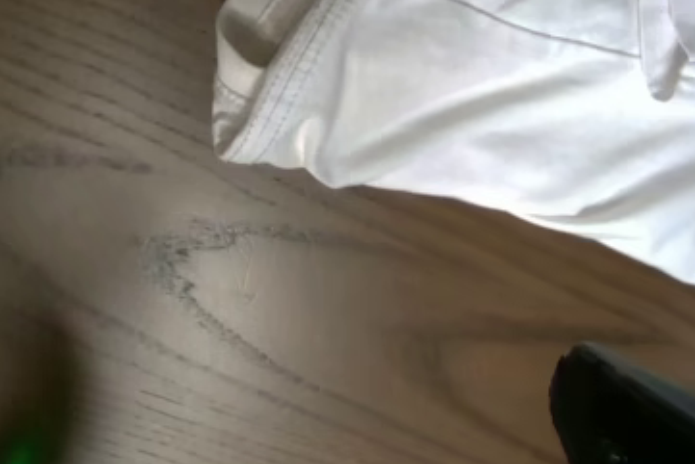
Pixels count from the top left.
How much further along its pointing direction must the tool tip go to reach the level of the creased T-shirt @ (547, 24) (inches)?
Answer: The creased T-shirt @ (547, 24) is 5.0 inches ahead.
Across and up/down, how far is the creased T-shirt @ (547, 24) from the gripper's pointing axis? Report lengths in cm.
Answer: You'd move 9.2 centimetres to the right and 2.3 centimetres up.
